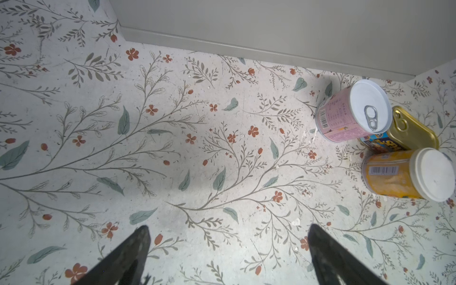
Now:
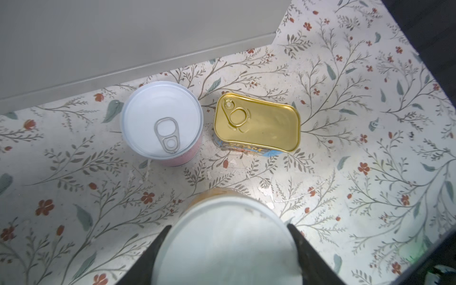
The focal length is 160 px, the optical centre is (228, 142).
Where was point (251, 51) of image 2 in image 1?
[389, 82]
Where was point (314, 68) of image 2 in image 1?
[429, 113]
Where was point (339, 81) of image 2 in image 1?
[444, 131]
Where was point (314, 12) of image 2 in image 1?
[436, 71]
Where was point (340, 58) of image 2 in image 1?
[448, 114]
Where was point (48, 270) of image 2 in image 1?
[251, 173]
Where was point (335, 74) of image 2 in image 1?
[442, 125]
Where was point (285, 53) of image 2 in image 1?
[411, 94]
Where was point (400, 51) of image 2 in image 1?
out of view
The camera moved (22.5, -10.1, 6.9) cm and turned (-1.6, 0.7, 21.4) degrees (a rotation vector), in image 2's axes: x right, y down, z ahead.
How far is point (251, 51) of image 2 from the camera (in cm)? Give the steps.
Match in image 1: (389, 82)
Lens distortion: small, but non-square pixels can throw off triangulation
Estimated depth ≈ 26.2 cm
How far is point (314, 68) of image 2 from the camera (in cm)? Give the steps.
Match in image 1: (429, 113)
Lens distortion: small
Without the rotation = (429, 113) rotated by (1.6, -0.7, -21.4) degrees = (401, 38)
Shift in x = 401 - 314 = 87 px
Pixels from centre = 401 - 228 = 173 px
Depth = (focal length × move right - pixels from centre × move ahead) / shift = (160 × 22.5 - 173 × 6.9) / 87 = (3600 - 1193.7) / 87 = 2406.3 / 87 = 27.7 cm
